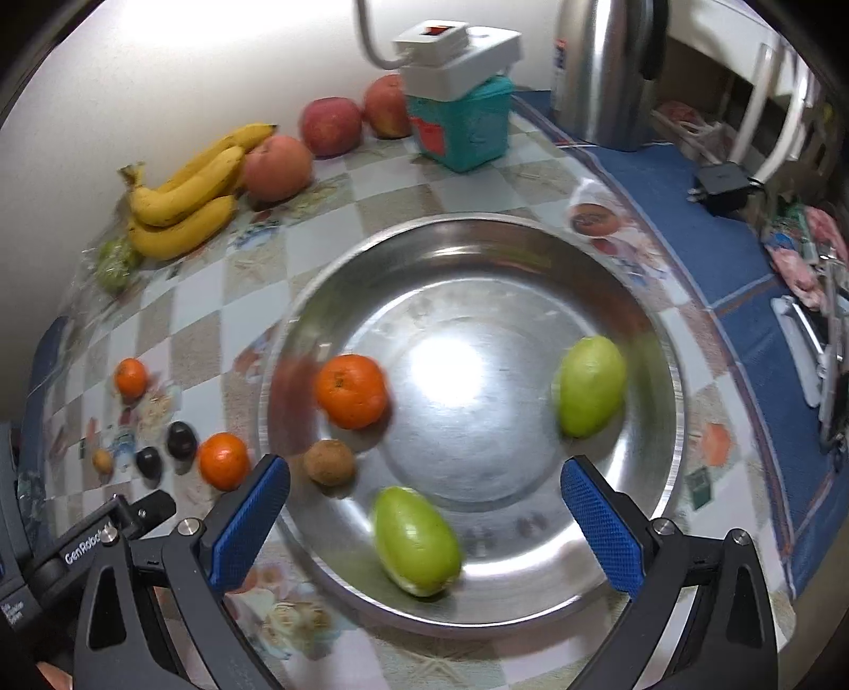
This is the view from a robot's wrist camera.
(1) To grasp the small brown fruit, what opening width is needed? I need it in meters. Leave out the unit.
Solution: 0.028
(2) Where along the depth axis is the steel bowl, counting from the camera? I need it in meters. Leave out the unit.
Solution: 0.137
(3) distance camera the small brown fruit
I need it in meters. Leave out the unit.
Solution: 0.155
